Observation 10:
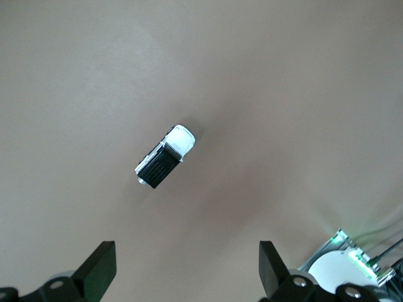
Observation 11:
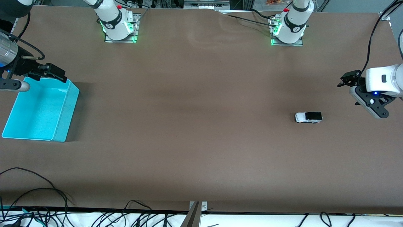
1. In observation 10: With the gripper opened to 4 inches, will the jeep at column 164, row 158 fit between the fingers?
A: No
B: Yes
B
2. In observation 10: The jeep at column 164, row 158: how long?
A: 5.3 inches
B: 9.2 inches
A
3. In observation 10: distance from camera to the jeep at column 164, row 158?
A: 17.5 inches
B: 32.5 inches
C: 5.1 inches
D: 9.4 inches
A
